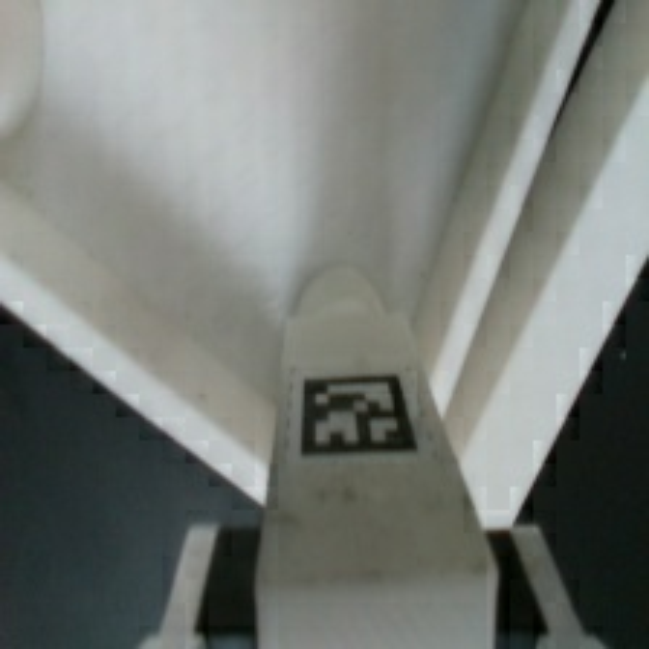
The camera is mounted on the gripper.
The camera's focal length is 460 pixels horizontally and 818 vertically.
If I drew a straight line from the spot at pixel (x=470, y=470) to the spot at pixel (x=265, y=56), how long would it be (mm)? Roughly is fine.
90 mm.
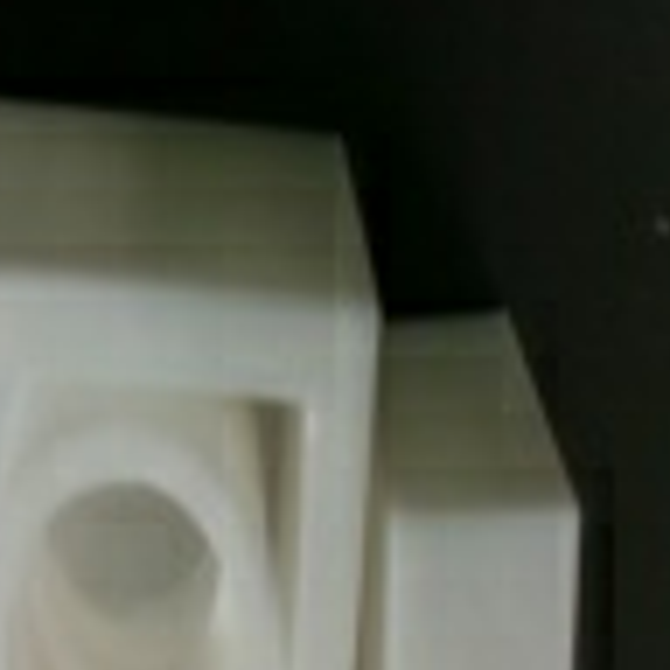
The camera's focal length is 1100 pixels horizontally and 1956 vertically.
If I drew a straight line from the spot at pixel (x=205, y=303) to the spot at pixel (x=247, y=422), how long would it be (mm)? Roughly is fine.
15 mm.
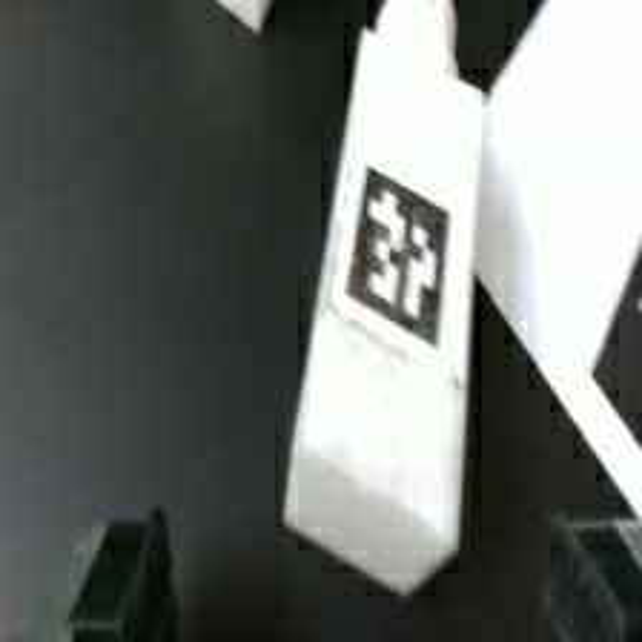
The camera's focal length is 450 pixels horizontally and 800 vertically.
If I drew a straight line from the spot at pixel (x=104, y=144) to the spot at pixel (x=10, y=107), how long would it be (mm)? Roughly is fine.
26 mm.
